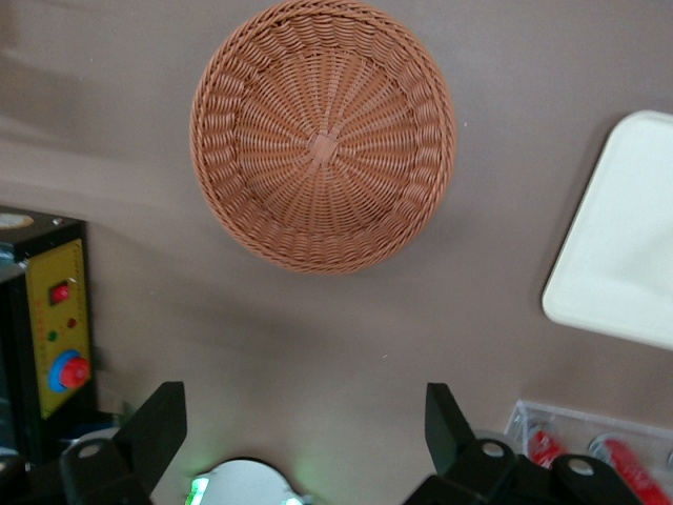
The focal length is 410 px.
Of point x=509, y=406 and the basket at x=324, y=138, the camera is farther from point x=509, y=406.
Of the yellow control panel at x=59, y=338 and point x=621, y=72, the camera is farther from the yellow control panel at x=59, y=338.
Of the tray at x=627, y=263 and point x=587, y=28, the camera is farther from the tray at x=627, y=263.
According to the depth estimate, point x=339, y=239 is 20.5 in from the camera.
